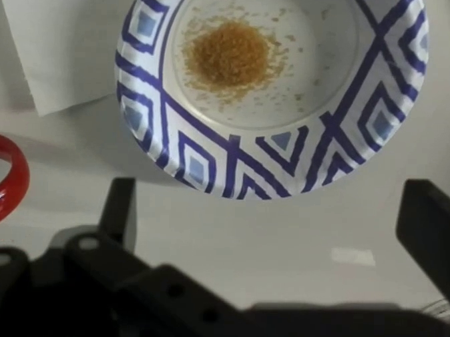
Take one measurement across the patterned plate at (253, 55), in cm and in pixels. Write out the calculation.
Real size ≈ 14.7 cm
Endpoints: (116, 55), (428, 55)
Size in pixels = 428 - 116 = 312 px
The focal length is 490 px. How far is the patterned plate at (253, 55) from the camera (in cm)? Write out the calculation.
Distance from the camera = focal length * real size / size in pixels = 490 * 14.7 / 312 = 23.1 cm
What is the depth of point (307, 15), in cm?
25.5
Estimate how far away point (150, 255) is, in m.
0.364
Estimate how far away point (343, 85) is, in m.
0.273
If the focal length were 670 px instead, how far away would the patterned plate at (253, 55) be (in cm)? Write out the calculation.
Distance from the camera = focal length * real size / size in pixels = 670 * 14.7 / 312 = 31.6 cm
